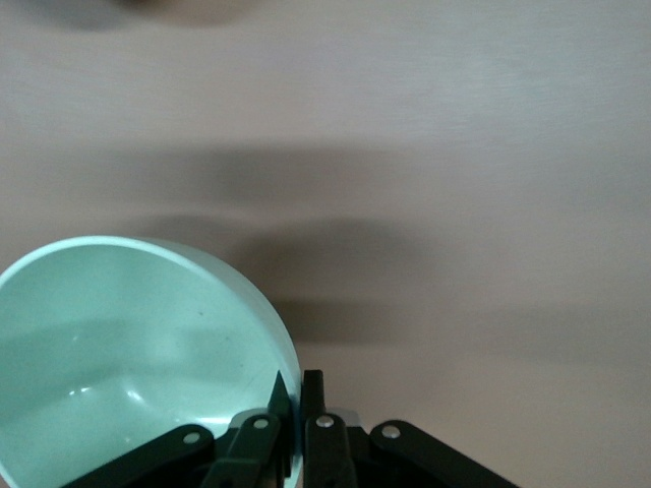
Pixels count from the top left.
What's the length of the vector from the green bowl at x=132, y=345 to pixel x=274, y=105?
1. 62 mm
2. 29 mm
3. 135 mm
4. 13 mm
3. 135 mm

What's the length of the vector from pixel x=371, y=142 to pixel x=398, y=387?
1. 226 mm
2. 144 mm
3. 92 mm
2. 144 mm

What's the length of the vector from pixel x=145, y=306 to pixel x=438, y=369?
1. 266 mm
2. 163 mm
2. 163 mm

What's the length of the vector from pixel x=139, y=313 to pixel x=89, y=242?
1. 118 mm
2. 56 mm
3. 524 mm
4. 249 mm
2. 56 mm

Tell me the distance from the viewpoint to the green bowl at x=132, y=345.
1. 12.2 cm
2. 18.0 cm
2. 18.0 cm

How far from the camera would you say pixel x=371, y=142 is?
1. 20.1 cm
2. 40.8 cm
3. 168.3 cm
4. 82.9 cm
1. 20.1 cm

